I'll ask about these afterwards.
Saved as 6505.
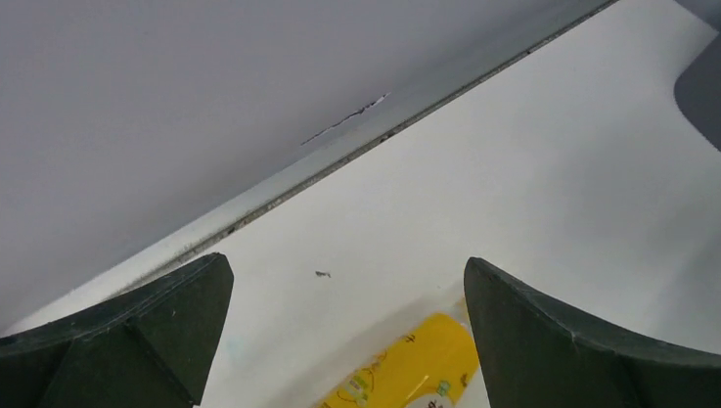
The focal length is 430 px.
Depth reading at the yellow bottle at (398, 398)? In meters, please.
0.242
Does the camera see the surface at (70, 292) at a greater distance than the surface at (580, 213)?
no
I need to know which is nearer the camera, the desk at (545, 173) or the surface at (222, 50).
surface at (222, 50)
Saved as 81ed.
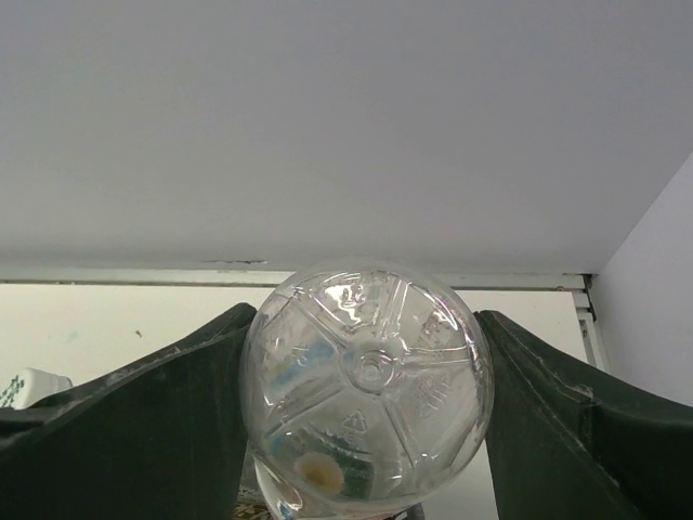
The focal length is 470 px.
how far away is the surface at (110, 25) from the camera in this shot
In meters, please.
0.379
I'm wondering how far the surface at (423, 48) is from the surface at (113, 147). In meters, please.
0.330
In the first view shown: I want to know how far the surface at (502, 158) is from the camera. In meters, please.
0.406
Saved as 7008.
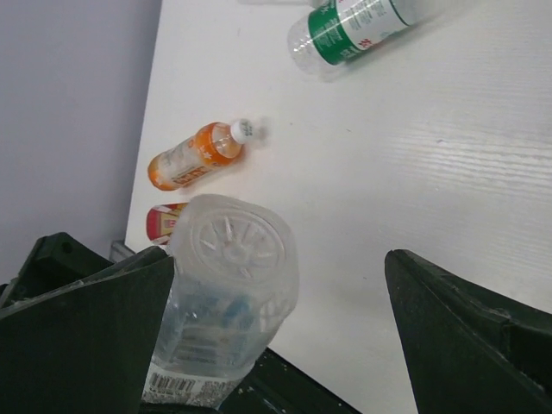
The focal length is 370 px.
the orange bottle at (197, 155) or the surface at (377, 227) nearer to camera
surface at (377, 227)
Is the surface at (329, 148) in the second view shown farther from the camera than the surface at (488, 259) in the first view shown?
yes
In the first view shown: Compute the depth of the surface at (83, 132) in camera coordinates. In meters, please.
0.241
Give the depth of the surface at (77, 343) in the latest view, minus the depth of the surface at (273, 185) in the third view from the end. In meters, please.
-0.300
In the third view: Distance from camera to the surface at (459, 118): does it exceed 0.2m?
yes
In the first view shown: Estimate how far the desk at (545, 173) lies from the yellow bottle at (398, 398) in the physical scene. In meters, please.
0.264
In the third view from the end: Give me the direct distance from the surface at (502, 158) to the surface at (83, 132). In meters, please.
0.337
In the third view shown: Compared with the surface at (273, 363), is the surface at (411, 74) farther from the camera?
no
